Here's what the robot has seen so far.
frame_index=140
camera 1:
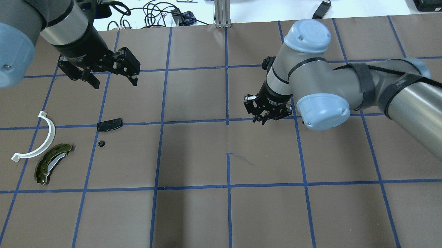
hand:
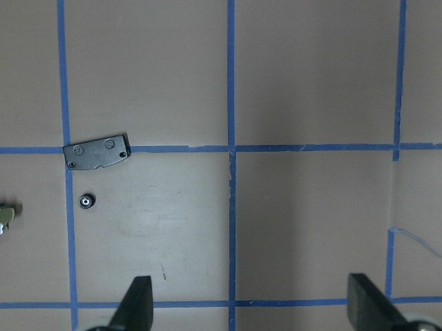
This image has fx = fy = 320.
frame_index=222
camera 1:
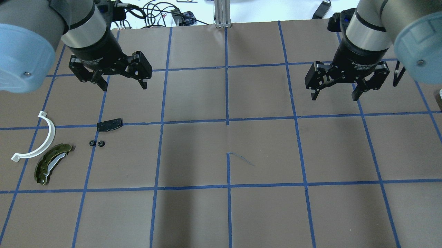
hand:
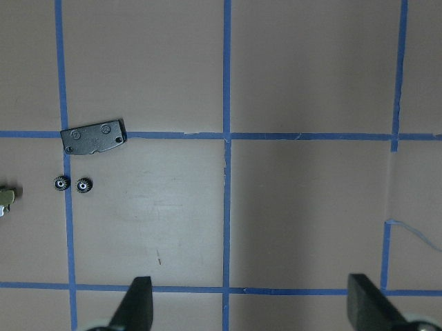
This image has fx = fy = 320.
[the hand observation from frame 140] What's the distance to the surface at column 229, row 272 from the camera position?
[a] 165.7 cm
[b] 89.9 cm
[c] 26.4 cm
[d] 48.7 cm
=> d
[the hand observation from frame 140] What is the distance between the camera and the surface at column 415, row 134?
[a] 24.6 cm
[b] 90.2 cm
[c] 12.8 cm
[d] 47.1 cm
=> d
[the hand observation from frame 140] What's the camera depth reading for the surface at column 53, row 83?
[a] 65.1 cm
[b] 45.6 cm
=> b
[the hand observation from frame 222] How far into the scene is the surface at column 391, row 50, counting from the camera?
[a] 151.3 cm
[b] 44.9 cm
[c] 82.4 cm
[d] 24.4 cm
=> b
